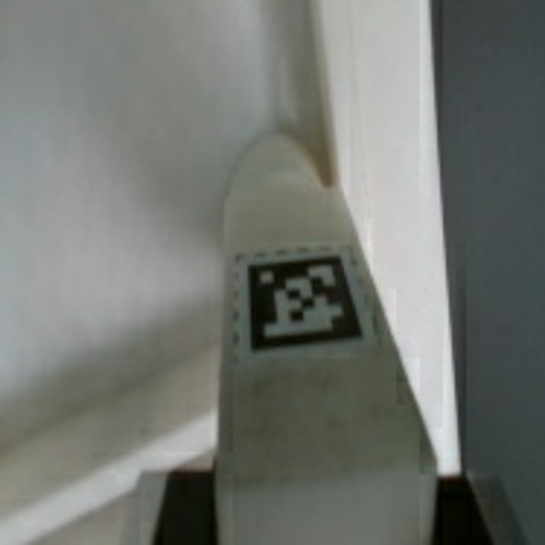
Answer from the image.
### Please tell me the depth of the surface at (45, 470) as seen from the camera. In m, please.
Approximately 0.152 metres

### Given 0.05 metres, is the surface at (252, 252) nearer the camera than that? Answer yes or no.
No

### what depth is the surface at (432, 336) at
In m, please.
Approximately 0.138 metres

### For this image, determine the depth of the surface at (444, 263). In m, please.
Approximately 0.133 metres

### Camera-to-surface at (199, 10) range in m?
Approximately 0.138 metres

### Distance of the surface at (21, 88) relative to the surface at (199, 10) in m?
Approximately 0.055 metres

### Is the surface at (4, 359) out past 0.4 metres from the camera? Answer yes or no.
No

